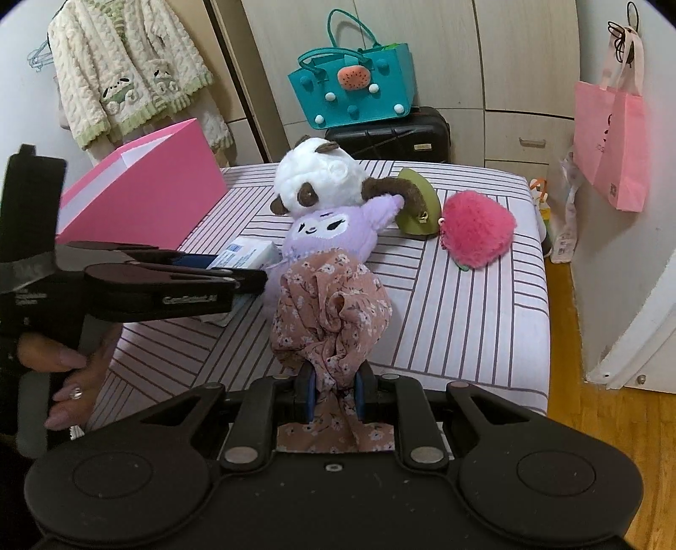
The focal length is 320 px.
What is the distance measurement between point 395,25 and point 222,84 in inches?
27.49

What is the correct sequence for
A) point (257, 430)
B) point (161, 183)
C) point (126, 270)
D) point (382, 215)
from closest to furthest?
point (257, 430) < point (126, 270) < point (382, 215) < point (161, 183)

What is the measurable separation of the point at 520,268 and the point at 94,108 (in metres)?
1.07

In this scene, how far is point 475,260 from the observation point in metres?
0.20

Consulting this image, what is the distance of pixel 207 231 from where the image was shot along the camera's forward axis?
31.9 centimetres

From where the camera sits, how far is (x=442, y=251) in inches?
8.80

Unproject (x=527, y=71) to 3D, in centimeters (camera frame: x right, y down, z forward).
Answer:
(57.5, -65.6, 62.2)

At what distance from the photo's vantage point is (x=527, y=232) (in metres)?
0.22

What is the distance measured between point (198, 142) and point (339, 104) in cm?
55.3

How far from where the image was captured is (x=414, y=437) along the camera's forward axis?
2.60 inches

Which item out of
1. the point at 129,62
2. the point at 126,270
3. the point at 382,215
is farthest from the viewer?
the point at 129,62

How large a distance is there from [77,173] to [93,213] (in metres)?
1.41

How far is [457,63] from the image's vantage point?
2.245ft

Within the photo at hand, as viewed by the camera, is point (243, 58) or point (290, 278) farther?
point (243, 58)

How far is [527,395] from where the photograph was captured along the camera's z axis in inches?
5.55

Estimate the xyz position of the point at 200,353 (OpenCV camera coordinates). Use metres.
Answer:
(-0.095, 0.043, 0.209)

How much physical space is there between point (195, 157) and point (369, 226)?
0.24 m

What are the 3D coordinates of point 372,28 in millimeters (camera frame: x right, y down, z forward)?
(114, -759, 664)

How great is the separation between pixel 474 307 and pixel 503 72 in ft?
2.98

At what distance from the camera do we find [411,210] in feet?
0.69

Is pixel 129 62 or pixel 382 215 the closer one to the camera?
pixel 382 215

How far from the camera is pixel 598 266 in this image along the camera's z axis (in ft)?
2.19
